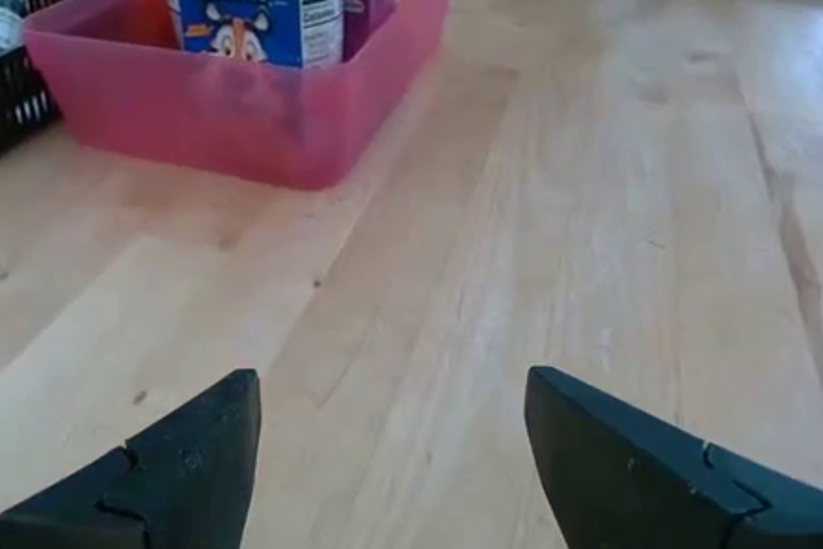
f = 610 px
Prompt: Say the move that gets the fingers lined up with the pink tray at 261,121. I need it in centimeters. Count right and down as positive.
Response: [-4.6, -3.0]

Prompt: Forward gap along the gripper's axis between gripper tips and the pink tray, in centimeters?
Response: 19.9

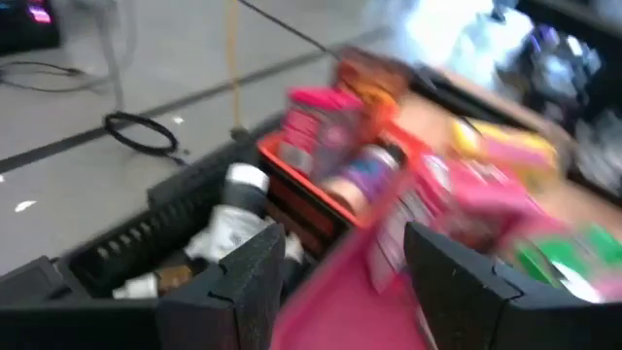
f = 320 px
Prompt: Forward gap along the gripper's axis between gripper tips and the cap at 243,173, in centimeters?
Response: 12.5

